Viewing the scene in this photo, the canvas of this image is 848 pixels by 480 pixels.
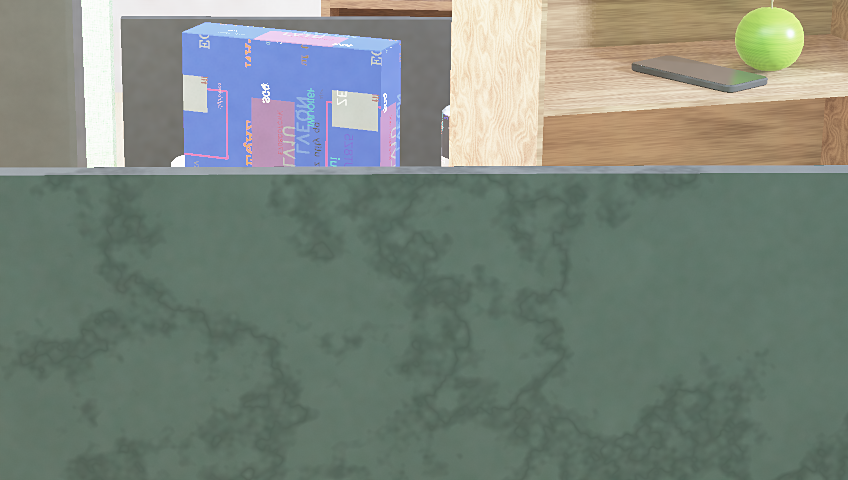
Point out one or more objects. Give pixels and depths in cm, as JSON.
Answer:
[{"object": "phone", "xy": [699, 74], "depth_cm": 219.6}]

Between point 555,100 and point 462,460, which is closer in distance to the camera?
point 462,460

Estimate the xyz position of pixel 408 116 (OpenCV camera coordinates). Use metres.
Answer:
(-0.022, -0.172, 2.898)

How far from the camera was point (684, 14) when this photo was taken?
7.804ft

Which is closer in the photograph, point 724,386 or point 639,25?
point 724,386

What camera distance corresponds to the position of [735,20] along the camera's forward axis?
240.2 centimetres

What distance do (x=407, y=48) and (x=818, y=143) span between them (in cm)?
64.2

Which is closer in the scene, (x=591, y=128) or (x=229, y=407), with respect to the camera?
(x=229, y=407)

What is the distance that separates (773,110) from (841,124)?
0.264 ft

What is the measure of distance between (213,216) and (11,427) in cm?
21.2

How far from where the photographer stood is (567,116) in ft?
7.77

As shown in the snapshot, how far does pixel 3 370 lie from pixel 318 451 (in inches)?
9.07

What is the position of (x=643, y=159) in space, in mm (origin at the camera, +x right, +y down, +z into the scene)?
(254, -93, 2416)

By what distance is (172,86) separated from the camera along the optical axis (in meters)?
2.86

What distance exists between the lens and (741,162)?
245.9 centimetres

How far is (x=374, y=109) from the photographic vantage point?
2.01 m

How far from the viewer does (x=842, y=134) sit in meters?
2.44

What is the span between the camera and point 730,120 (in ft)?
8.00
